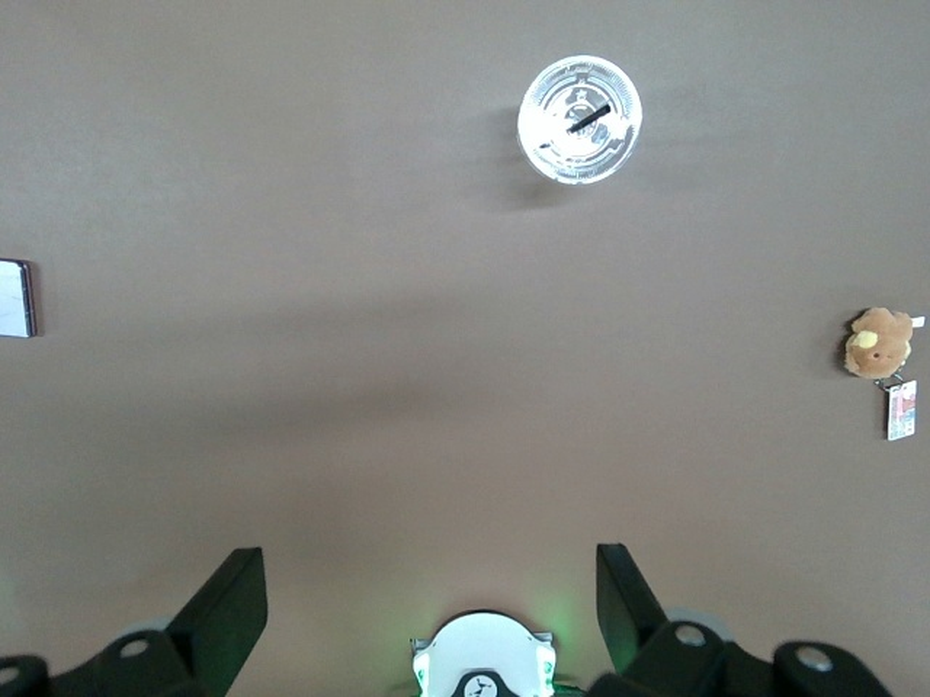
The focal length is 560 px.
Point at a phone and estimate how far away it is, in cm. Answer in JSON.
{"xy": [16, 298], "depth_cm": 61.8}
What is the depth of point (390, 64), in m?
0.56
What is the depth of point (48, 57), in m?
0.57
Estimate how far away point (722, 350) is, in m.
0.63
